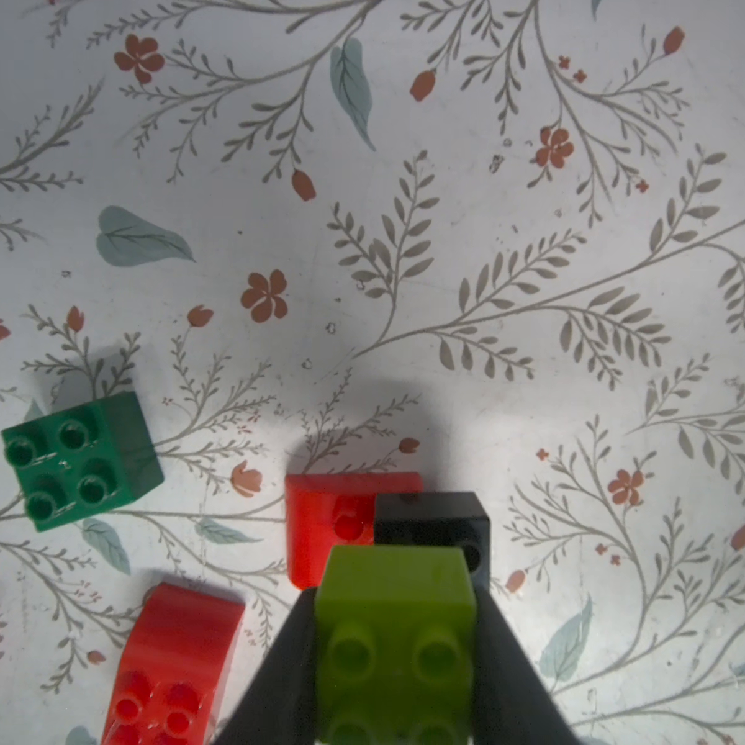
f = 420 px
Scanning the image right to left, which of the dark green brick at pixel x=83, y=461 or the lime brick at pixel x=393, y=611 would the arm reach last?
the dark green brick
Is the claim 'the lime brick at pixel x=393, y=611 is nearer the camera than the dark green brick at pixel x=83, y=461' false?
no
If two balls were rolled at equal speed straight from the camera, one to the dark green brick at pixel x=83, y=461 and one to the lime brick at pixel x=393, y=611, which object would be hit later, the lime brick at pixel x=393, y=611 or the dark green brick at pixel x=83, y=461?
the dark green brick
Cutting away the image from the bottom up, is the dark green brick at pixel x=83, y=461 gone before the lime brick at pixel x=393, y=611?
no
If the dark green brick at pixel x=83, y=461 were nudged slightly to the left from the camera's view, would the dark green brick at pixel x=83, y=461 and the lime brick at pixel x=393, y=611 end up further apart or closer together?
further apart
